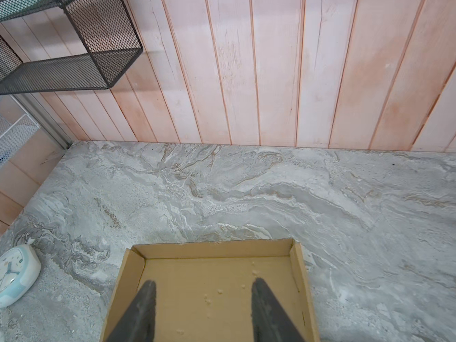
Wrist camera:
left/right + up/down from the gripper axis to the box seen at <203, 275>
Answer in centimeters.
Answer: It's 0.5 cm to the right and 25.2 cm down.
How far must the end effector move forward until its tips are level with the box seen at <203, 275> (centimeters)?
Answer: Roughly 20.5 cm ahead of the tips.
